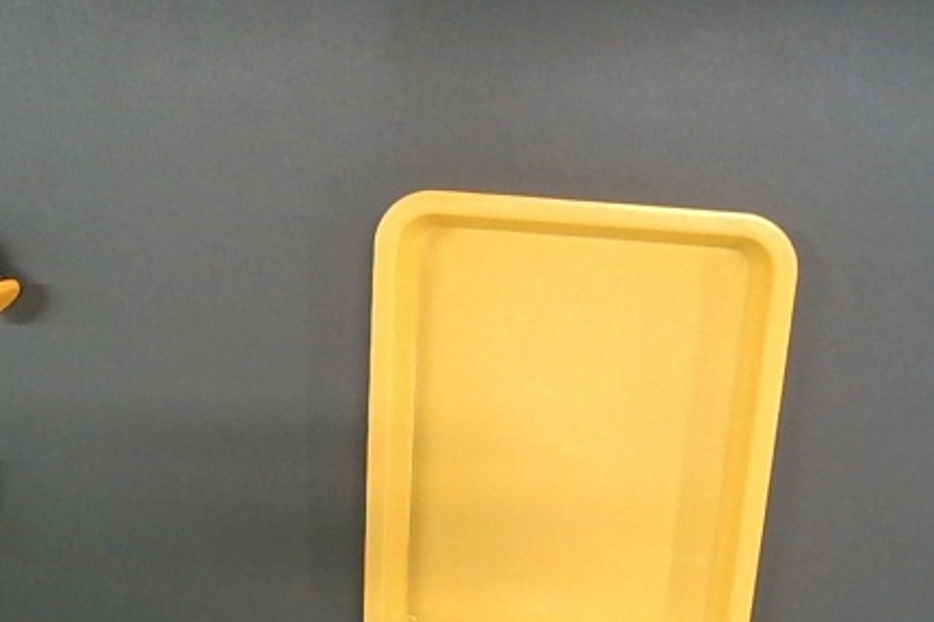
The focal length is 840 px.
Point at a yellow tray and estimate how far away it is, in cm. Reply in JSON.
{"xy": [579, 356], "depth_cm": 56.3}
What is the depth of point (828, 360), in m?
0.56
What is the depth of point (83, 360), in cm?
58.7
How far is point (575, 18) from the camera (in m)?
0.52
